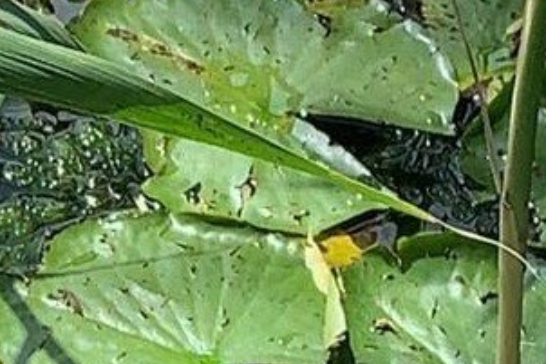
Operator: Length of the straight line joining the green lily pad at pixel [266, 80] and the green foliage at pixel [167, 348], in centimetres?
Robot: 23 cm
Operator: Depth to the green foliage at pixel [167, 348], please. Use centimetres.
Robot: 141 cm
